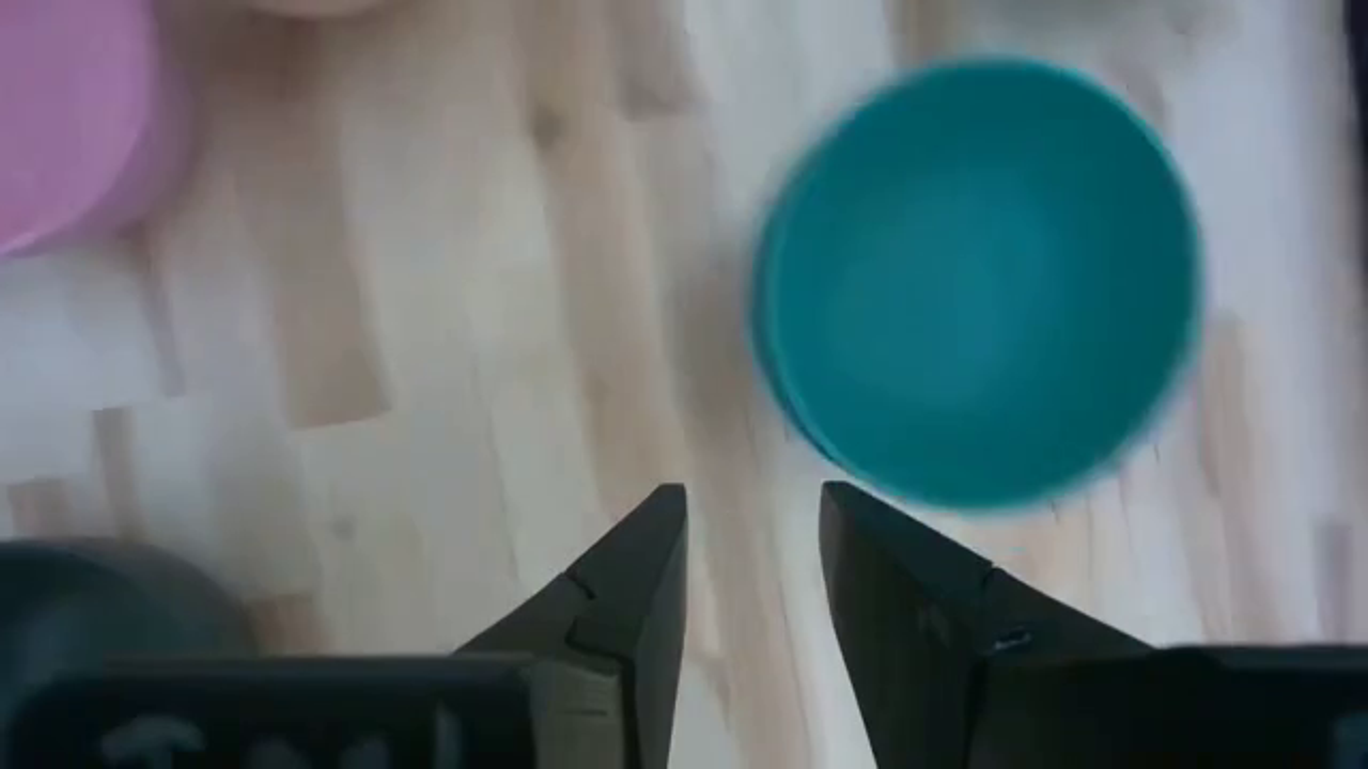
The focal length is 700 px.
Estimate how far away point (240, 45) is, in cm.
31.2
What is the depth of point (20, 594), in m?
0.281
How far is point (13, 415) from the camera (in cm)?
31.2
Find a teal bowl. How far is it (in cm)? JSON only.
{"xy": [975, 302], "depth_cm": 27.9}
